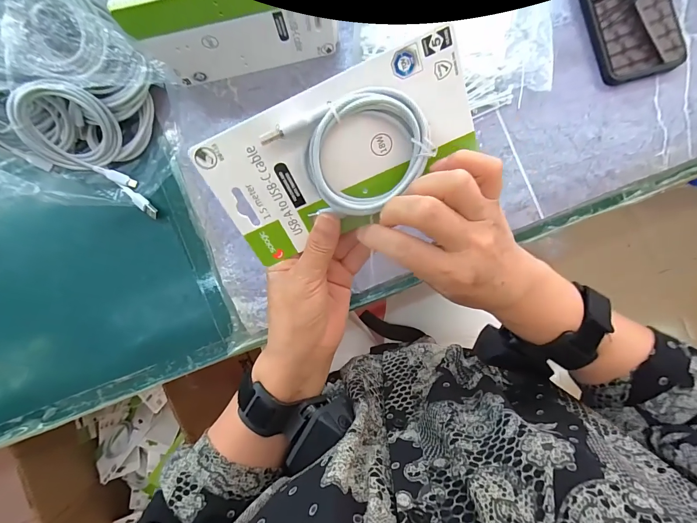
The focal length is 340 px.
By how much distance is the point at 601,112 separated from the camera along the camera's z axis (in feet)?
1.18

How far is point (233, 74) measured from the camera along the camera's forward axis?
37.2 cm

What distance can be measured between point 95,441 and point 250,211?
0.88 m

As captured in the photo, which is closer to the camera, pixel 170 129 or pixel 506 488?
pixel 506 488

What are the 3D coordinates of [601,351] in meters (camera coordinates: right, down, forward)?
(0.204, 0.072, 0.277)

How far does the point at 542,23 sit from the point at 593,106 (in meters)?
0.10

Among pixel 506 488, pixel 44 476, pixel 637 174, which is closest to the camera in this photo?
pixel 506 488

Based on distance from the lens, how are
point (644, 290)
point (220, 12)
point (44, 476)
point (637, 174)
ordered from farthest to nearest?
1. point (644, 290)
2. point (44, 476)
3. point (637, 174)
4. point (220, 12)

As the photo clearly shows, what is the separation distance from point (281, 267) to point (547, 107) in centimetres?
32.2

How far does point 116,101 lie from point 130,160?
2.37 inches

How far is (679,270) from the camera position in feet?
4.00

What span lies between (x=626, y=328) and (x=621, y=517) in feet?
0.56

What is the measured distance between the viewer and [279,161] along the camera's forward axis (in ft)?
0.76

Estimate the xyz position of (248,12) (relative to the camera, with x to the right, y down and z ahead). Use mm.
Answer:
(-89, -222, 307)

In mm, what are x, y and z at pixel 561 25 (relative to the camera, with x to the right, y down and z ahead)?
(226, -250, 364)

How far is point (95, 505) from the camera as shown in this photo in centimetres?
75.3

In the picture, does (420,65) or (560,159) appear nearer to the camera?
(420,65)

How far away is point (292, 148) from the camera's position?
0.23m

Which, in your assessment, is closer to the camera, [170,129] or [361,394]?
[361,394]

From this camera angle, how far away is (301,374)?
0.27 m

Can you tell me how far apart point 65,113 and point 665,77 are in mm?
620

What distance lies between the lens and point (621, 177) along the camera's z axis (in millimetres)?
355

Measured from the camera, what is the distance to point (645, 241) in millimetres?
1176
